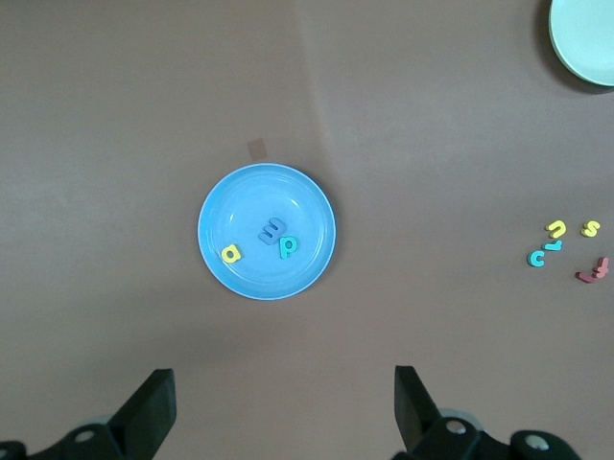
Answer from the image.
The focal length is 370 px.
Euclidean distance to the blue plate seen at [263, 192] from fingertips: 40.8 cm
